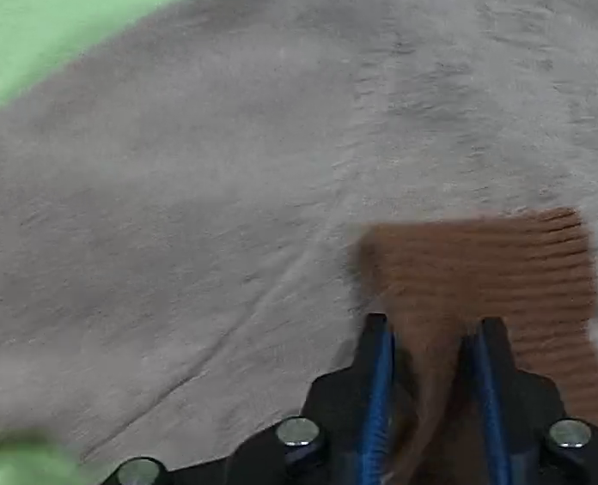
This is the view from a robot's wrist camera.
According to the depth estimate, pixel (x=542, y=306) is thirteen centimetres from the camera.
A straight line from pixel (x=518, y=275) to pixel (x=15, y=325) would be fourteen centimetres long.
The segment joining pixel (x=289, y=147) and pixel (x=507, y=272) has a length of seven centimetres.
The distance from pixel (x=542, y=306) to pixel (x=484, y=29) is ten centimetres.
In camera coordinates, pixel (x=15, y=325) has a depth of fourteen centimetres.
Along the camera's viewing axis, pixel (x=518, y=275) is thirteen centimetres out.
